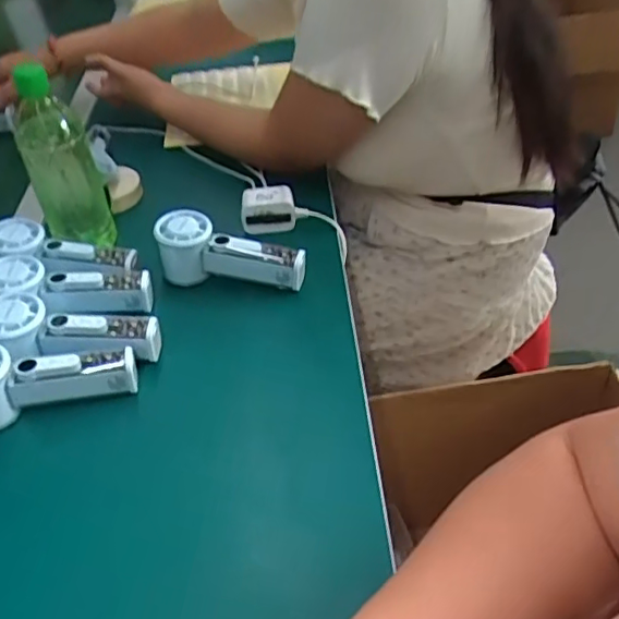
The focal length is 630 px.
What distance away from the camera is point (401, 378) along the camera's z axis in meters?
1.045

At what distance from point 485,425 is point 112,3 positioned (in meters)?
1.103

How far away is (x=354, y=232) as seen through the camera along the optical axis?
918mm

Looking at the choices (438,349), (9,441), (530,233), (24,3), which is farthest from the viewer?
(24,3)

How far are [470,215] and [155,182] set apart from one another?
401 mm

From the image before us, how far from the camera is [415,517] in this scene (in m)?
1.163

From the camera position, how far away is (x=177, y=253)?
0.637 metres

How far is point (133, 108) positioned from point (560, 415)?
80.5cm

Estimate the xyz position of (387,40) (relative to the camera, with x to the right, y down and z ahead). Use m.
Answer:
(0.059, -0.203, 0.477)

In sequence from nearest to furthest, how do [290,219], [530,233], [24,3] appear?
1. [290,219]
2. [530,233]
3. [24,3]

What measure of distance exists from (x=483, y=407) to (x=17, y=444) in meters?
0.669

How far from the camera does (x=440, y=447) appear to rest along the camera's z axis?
104.3cm

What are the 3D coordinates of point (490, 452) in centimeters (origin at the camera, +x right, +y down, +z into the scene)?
(30.6, 24.2, 107.0)

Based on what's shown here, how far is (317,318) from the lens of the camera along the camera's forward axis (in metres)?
0.629

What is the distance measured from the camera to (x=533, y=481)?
1.149 feet

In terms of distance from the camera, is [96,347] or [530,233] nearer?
[96,347]

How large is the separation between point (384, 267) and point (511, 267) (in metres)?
0.174

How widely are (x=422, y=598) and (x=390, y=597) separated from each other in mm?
16

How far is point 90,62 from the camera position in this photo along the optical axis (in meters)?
0.900

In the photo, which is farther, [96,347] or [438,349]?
[438,349]

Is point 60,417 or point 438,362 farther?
point 438,362

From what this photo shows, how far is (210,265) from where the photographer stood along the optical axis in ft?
2.106

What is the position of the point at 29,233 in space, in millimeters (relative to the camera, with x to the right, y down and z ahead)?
(-279, -76, 632)
